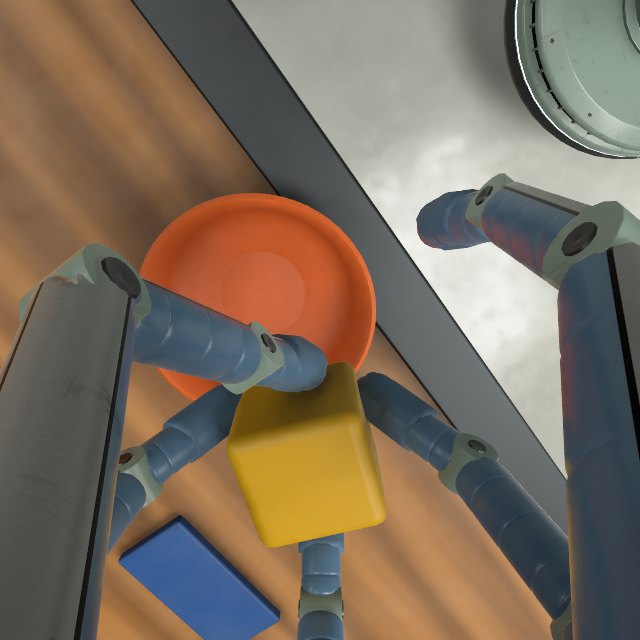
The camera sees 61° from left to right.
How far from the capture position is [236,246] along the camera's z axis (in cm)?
26.9

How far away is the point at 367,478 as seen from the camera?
14.8 cm

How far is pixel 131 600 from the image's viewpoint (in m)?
0.353

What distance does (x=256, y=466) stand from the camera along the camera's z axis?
146 mm

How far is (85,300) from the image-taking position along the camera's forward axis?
7.3cm

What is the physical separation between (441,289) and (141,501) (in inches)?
42.85

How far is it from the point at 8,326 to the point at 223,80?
0.172 metres

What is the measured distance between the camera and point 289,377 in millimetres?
138

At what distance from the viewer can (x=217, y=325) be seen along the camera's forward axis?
0.347 feet

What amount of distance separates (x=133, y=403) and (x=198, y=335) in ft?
0.747

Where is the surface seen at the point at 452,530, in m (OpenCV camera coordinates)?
(0.083, 0.133, 0.343)

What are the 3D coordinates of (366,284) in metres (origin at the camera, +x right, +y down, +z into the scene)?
(0.021, -0.016, 0.245)

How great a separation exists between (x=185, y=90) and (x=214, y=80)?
2.0cm

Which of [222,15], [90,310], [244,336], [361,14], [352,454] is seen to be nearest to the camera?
[90,310]

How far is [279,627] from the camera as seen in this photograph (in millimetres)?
365

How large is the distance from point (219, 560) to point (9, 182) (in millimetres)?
244

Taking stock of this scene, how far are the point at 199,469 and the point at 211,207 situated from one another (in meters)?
0.166

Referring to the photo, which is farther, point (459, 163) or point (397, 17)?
point (459, 163)

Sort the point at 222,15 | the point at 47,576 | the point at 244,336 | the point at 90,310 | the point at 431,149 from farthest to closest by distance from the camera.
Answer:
the point at 431,149 > the point at 222,15 > the point at 244,336 > the point at 90,310 > the point at 47,576

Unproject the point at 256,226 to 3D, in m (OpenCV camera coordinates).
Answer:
(-0.031, -0.045, 0.263)

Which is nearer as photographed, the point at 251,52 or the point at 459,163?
the point at 251,52

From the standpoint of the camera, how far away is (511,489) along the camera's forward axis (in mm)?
134

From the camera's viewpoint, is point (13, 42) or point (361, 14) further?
point (361, 14)
